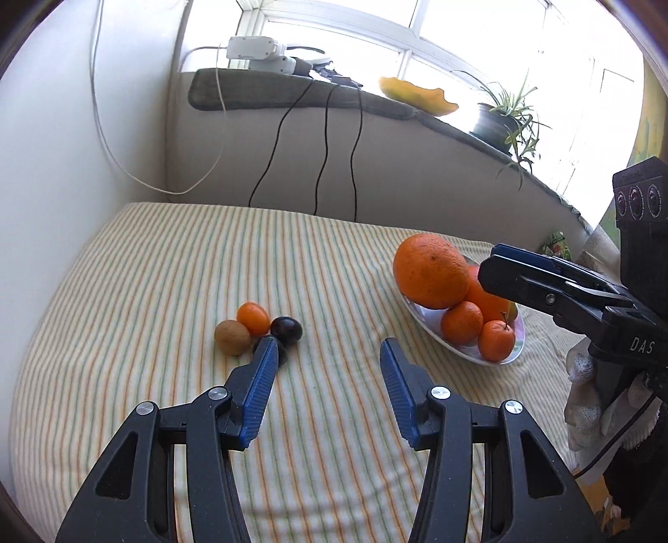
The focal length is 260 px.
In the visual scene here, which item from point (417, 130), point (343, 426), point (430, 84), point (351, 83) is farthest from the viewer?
point (430, 84)

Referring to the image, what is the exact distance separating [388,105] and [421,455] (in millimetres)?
523

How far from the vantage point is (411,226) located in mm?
600

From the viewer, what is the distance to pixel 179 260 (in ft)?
0.755

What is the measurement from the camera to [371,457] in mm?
138

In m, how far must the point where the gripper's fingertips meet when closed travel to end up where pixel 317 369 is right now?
0.066

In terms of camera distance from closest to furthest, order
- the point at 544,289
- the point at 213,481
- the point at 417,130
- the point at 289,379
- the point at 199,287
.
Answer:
the point at 213,481, the point at 544,289, the point at 289,379, the point at 199,287, the point at 417,130

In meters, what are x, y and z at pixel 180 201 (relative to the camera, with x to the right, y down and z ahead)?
(-0.308, -0.158, 0.449)

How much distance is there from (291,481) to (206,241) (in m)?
0.244

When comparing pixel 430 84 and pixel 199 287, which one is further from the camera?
pixel 430 84

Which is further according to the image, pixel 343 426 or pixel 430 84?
pixel 430 84

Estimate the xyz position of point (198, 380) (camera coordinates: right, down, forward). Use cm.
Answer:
(-9.1, 7.1, 15.2)

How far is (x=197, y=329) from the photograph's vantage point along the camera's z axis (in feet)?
0.595

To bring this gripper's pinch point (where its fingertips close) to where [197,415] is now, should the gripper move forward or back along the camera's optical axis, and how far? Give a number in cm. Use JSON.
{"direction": "back", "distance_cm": 6.8}

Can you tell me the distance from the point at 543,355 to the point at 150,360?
43.8 centimetres

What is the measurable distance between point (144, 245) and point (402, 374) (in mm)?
281

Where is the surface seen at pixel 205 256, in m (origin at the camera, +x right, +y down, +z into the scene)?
(-0.128, -0.022, 0.243)

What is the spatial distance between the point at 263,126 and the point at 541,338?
569 millimetres

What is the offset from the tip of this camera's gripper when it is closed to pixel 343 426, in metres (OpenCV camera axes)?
(0.010, 0.065, 0.022)

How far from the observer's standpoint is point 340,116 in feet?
1.297

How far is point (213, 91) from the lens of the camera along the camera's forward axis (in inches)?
12.85

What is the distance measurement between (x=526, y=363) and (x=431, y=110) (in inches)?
19.44

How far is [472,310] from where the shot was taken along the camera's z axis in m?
0.193

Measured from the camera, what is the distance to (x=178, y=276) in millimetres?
215

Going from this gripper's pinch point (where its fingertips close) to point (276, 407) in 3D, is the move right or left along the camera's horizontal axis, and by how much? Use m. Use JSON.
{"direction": "left", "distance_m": 0.035}

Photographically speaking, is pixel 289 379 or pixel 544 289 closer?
pixel 544 289

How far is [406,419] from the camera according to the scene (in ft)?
0.241
